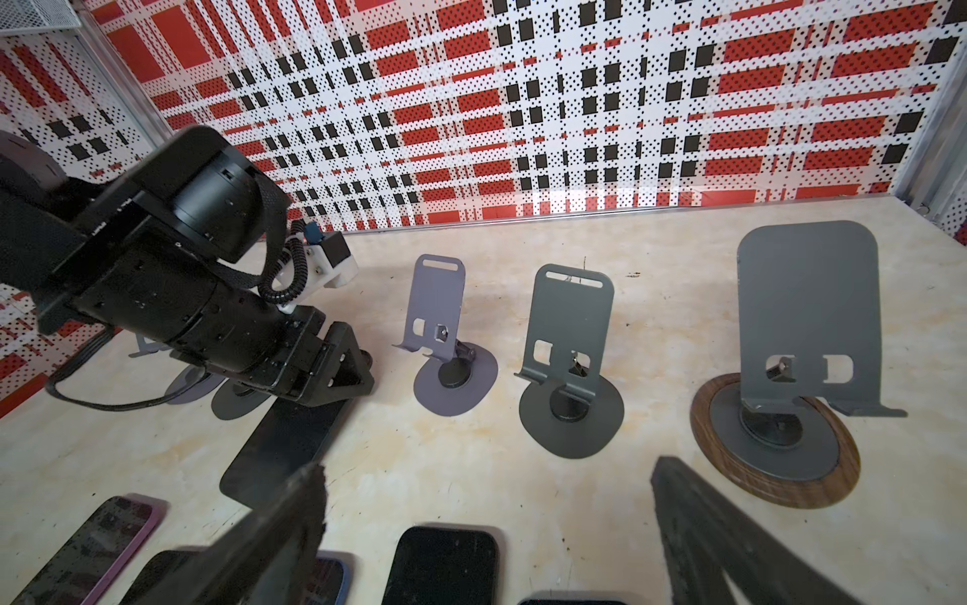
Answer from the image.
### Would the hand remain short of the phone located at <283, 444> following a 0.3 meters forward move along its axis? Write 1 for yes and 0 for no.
0

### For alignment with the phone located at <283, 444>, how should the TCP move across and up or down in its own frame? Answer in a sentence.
To line the gripper up with the phone located at <283, 444> in its own frame, it should move 189 millimeters left and 170 millimeters down.

